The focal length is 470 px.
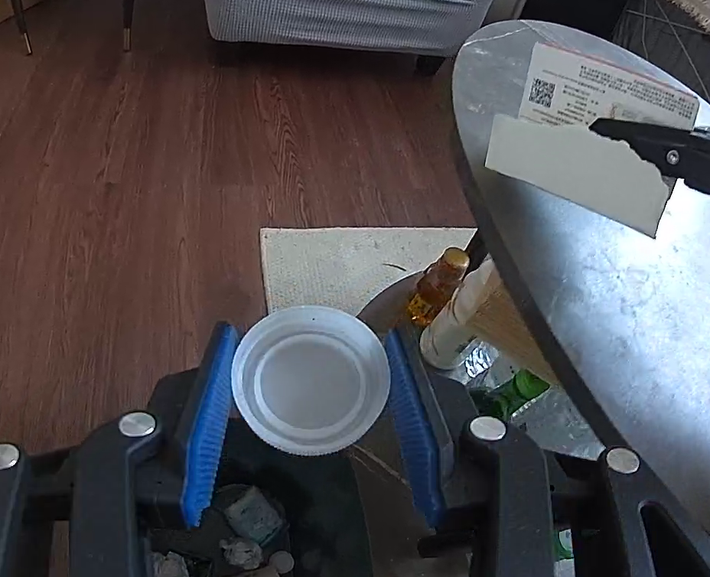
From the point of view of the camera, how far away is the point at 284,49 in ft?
3.765

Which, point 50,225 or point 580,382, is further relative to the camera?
point 50,225

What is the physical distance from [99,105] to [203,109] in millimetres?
242

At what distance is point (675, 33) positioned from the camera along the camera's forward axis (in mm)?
1192

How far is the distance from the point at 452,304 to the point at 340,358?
0.414 metres

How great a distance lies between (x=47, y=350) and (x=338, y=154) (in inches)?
26.82

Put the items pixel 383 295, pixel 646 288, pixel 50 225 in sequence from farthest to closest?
pixel 50 225 > pixel 383 295 > pixel 646 288

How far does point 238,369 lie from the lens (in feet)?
0.378

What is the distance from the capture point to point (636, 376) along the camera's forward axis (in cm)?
16.1

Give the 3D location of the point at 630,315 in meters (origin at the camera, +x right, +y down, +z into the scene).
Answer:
(0.118, 0.016, 0.178)

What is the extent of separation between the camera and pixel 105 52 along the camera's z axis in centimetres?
98.2

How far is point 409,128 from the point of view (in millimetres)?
1072

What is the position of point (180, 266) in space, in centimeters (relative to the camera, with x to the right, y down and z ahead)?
(-28.0, -3.1, 72.5)

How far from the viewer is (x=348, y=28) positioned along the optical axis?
0.958 meters

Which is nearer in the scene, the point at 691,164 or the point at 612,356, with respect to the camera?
the point at 691,164

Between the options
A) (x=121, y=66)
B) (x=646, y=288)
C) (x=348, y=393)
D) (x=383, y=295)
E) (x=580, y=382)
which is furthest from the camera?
(x=121, y=66)

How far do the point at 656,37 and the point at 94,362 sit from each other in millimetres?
1917

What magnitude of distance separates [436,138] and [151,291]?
29.14 inches

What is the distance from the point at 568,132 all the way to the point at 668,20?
1715mm

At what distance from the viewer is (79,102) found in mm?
866

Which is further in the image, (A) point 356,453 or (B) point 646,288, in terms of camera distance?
(A) point 356,453

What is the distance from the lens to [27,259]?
0.646 m

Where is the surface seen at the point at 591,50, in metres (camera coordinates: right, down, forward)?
(0.223, -0.206, 0.351)
